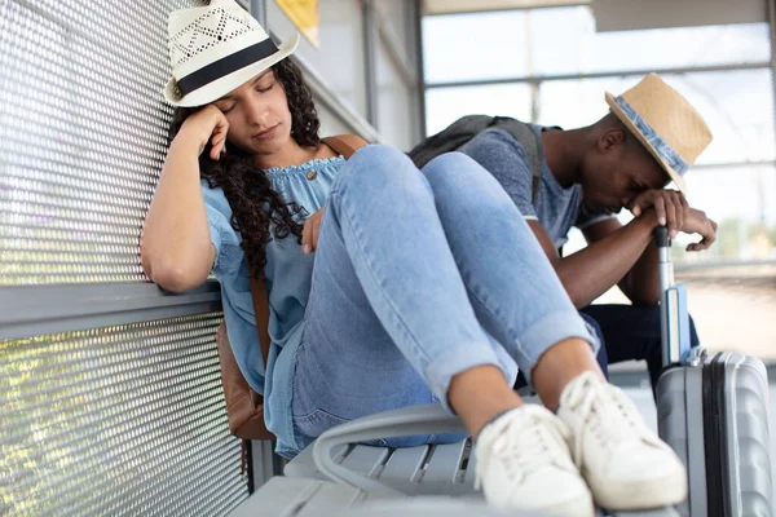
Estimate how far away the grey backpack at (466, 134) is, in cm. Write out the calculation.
Edge pixels: (408, 153), (538, 191)
True size ≈ 38.1 cm
Apparent size = √((538 - 408)² + (191 - 153)²) = 135 px
Focal length ≈ 800 px
Depth = focal length · true size / apparent size = 800 · 38.1 / 135 = 225.8 cm
